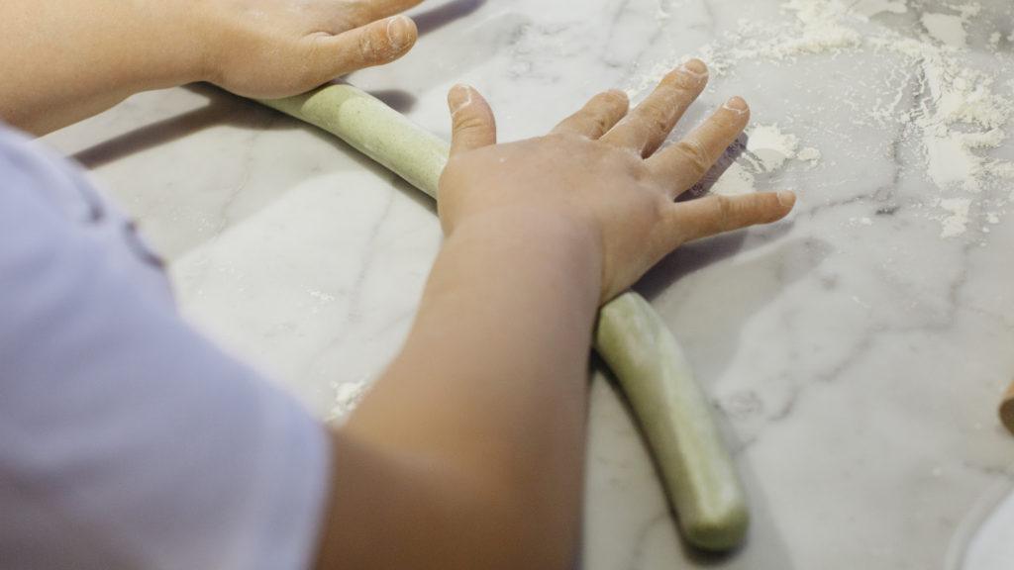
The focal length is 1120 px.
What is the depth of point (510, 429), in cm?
43.2
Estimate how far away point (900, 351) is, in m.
0.537
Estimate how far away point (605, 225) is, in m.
0.536
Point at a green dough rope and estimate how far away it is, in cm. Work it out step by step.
Pixel: (614, 334)
Opposite edges: (338, 87), (748, 522)
Apparent size = sqrt((748 - 338)**2 + (522 - 87)**2) = 598 px
Actual size ~ 27.0 cm
Depth = focal length * actual size / apparent size = 1120 * 27.0 / 598 = 50.6 cm
